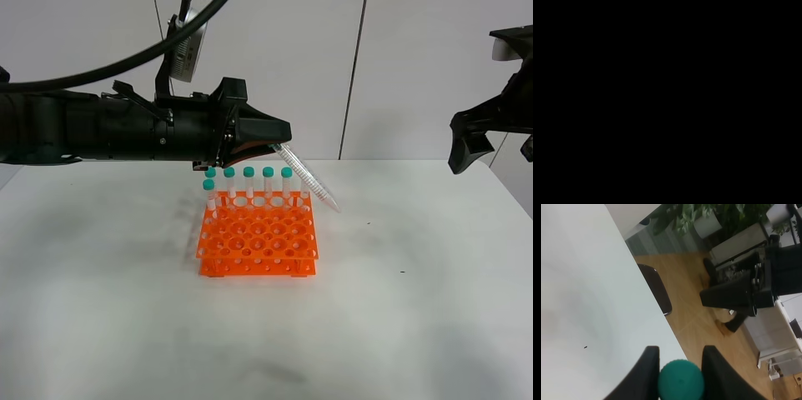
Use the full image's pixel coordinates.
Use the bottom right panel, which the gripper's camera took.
The depth of point (699, 314) is 2.8 m.
When point (602, 353) and point (783, 326) are compared by camera distance, the farther is point (783, 326).
In the depth comparison of point (685, 318) and point (644, 336), the closer one is point (644, 336).
Between point (750, 355) and point (621, 277), the lens is nearest to point (621, 277).
